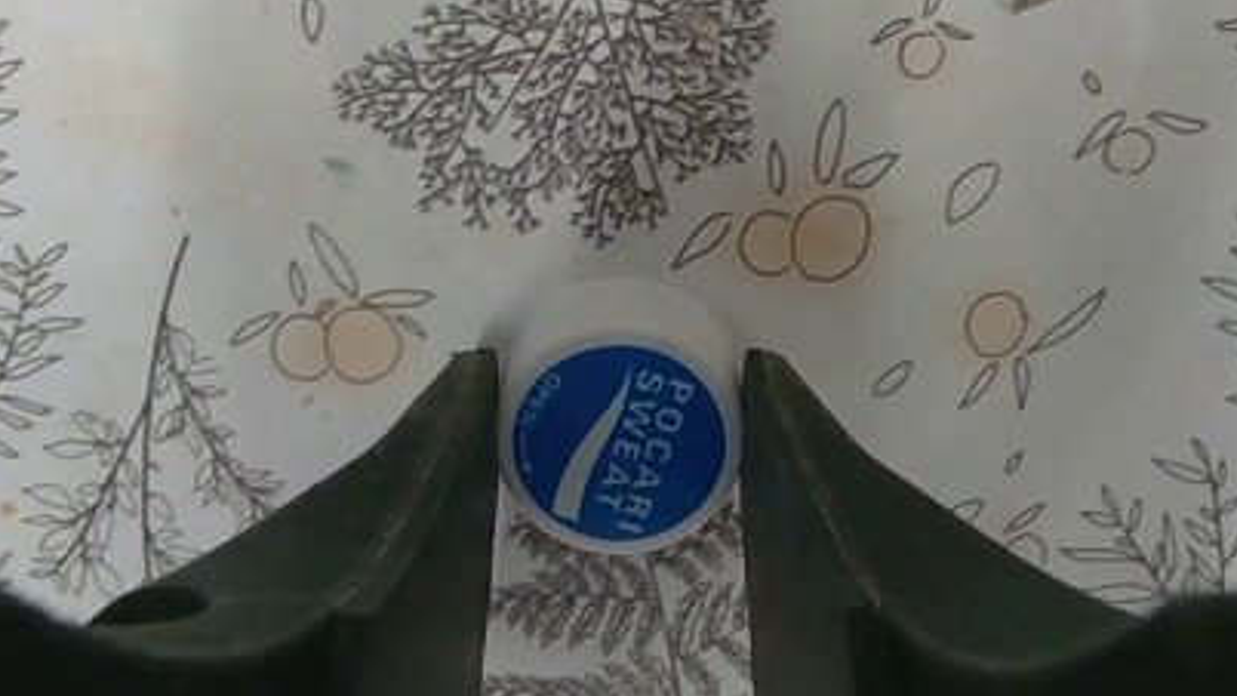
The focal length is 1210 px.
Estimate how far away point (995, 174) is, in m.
0.147
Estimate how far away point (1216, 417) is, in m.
0.155
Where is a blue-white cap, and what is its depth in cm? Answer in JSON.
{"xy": [623, 420], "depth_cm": 13.4}
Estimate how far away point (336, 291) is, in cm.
15.1
